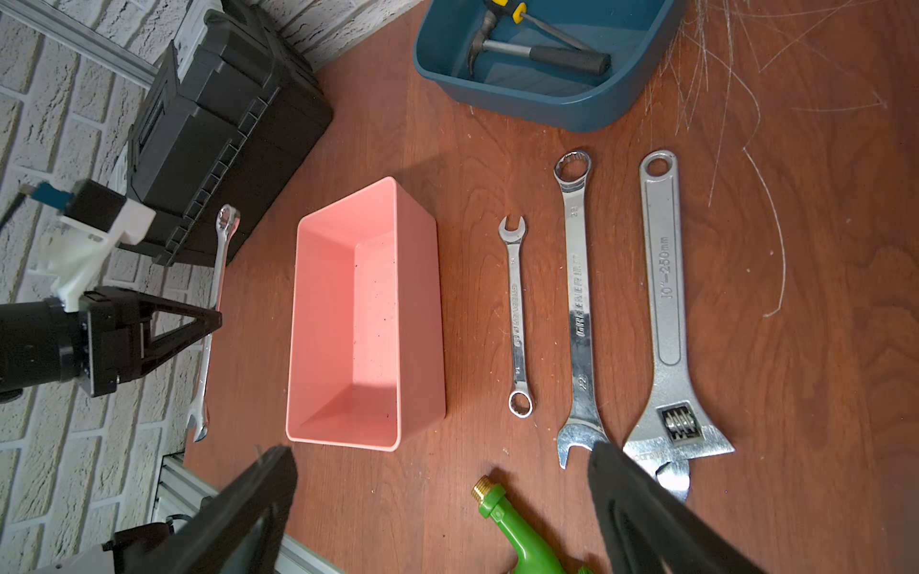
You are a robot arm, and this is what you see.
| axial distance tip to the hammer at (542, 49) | 33.1 cm |
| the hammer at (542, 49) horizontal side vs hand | right |
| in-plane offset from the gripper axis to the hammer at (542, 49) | right 9.3 cm / up 14.1 cm |
